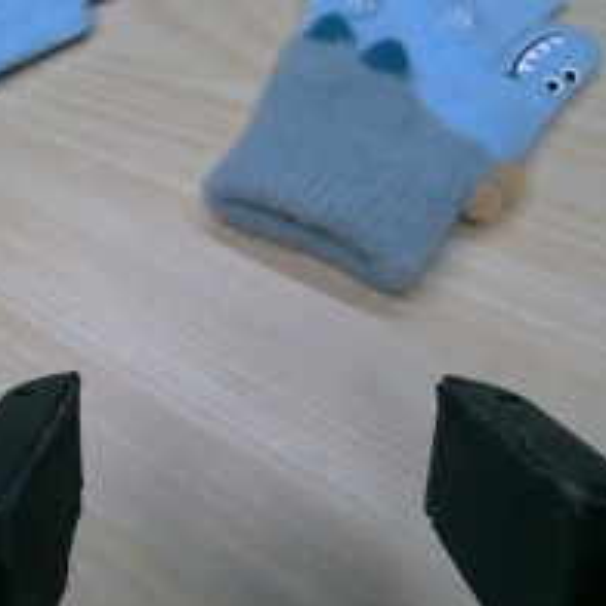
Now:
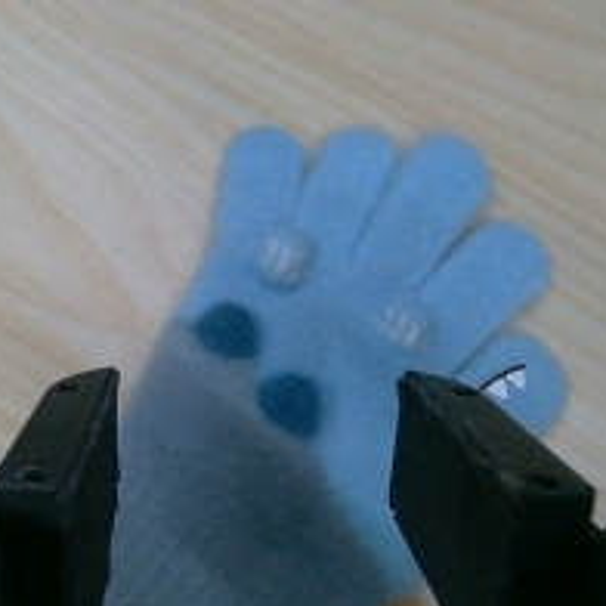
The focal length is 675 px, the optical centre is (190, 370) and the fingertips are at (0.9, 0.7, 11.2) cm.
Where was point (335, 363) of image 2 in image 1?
[413, 35]
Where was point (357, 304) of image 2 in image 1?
[421, 14]
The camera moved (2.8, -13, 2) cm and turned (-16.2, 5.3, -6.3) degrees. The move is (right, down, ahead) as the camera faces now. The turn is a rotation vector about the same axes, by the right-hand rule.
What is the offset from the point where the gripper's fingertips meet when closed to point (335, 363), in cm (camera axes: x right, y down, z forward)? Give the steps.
Same point in image 1: (413, 35)
Lens distortion: small
Without the rotation = (413, 35) rotated by (16.2, -5.3, 6.3) degrees = (436, -202)
Parallax in y = -202 - 363 = -565 px
Pixels from centre = -202 - 370 = -572 px
Depth = (focal length · move down - pixels from centre · move ahead) / parallax = (675 · (-13) - (-572) · 2) / (-565) = (-8775 - (-1144)) / (-565) = -7631 / (-565) = 13.5 cm
Right of the camera = (x - centre x) · depth / focal length = (335 - 190) · 13.5 / 675 = 2.9 cm
Down from the camera = (y - centre y) · depth / focal length = (363 - 370) · 13.5 / 675 = -0.1 cm
From the fingertips = (right, down, depth) - fingertips = (2.9, -0.1, 13.5) - (0.9, 0.7, 11.2) = (2.0, -0.8, 2.3) cm
Is that point where the fingertips would close? no
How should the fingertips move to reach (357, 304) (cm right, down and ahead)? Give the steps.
Same point in image 1: (421, 14)
Lens distortion: small
Without the rotation = (421, 14) rotated by (16.2, -5.3, 6.3) degrees = (450, -230)
Parallax in y = -230 - 304 = -534 px
Pixels from centre = -230 - 370 = -600 px
Depth = (focal length · move down - pixels from centre · move ahead) / parallax = (675 · (-13) - (-600) · 2) / (-534) = (-8775 - (-1200)) / (-534) = -7575 / (-534) = 14.2 cm
Right of the camera = (x - centre x) · depth / focal length = (357 - 190) · 14.2 / 675 = 3.5 cm
Down from the camera = (y - centre y) · depth / focal length = (304 - 370) · 14.2 / 675 = -1.4 cm
From the fingertips = (right, down, depth) - fingertips = (3.5, -1.4, 14.2) - (0.9, 0.7, 11.2) = (2.6, -2.1, 3.0) cm
Is that point where the fingertips would close? no
